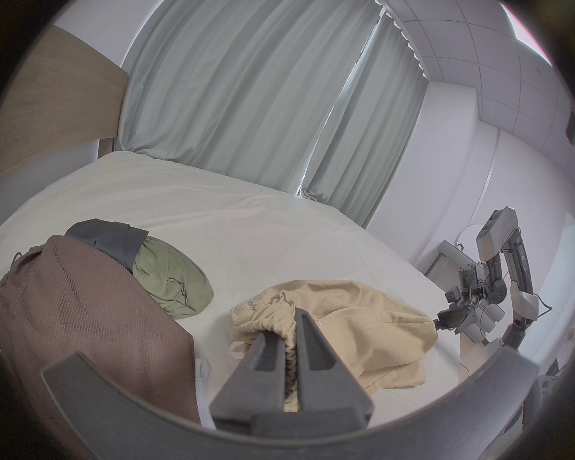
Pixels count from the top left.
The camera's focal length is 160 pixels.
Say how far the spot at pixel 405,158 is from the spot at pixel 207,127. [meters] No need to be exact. It's about 2.35 m.
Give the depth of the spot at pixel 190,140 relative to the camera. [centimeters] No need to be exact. Maybe 78 cm.
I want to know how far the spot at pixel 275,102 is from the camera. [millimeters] Approximately 886 mm.
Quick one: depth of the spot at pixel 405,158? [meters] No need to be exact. It's roughly 1.71 m from the lens.
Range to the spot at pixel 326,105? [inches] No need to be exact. It's 41 in away.
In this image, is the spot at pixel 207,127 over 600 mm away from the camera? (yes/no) yes
